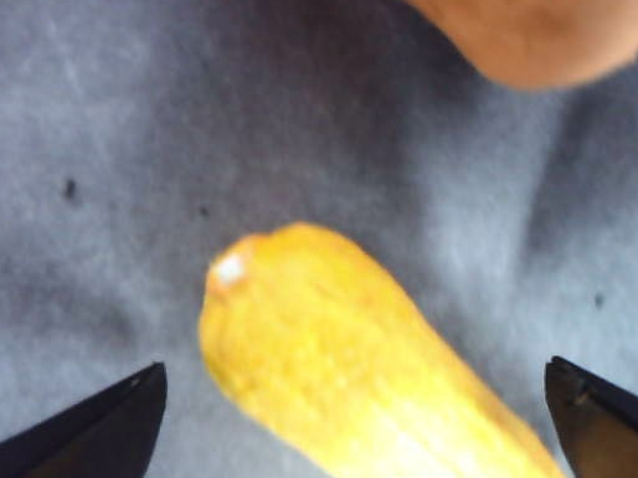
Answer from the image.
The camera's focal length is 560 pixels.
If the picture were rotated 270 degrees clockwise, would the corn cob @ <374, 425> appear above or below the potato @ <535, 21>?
Below.
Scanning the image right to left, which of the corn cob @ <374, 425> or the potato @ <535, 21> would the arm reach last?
The corn cob.
